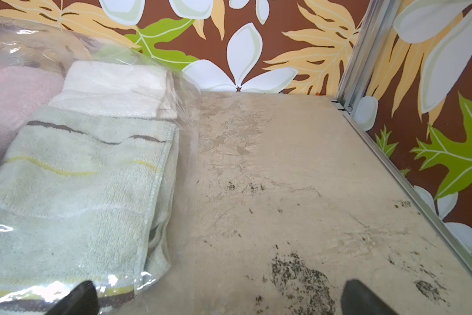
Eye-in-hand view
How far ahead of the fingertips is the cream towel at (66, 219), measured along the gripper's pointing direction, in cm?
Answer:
~8.9 centimeters.
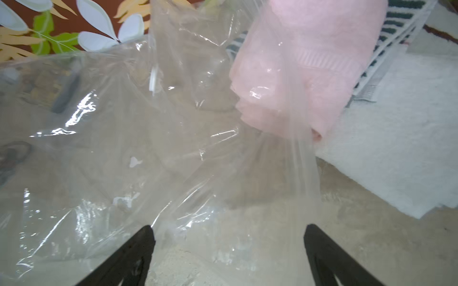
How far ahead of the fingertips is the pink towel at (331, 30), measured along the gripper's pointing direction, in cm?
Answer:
~17.5 centimeters.
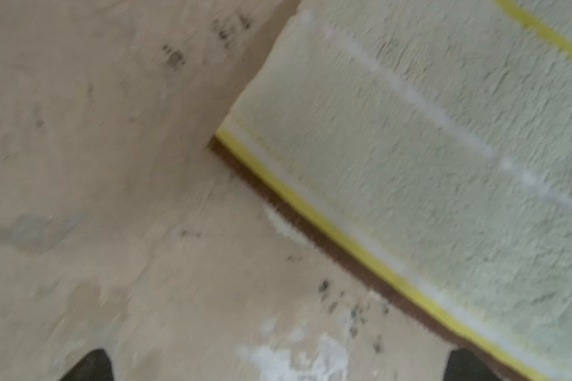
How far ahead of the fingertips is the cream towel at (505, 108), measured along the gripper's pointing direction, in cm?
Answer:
~7.9 centimeters.
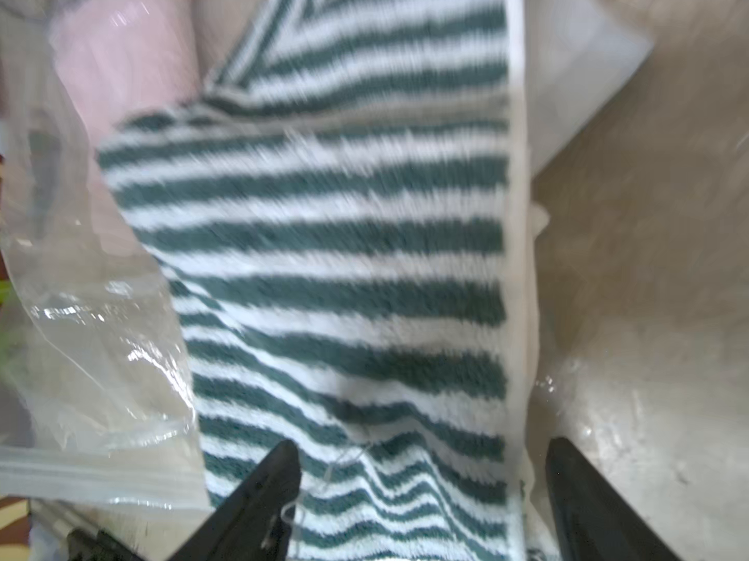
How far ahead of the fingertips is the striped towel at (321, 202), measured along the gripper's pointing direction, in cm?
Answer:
~3.4 centimeters.
